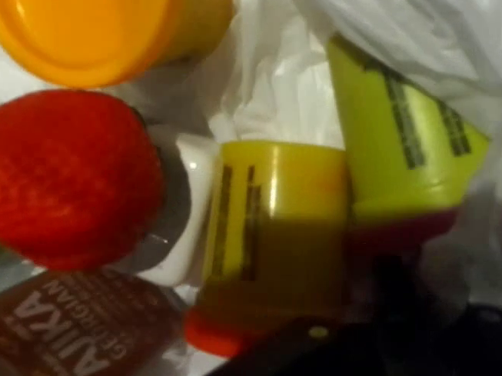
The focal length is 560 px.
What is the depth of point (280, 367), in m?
0.107
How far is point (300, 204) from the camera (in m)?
0.151
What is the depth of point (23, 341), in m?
0.141
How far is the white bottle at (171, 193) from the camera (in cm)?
17.1
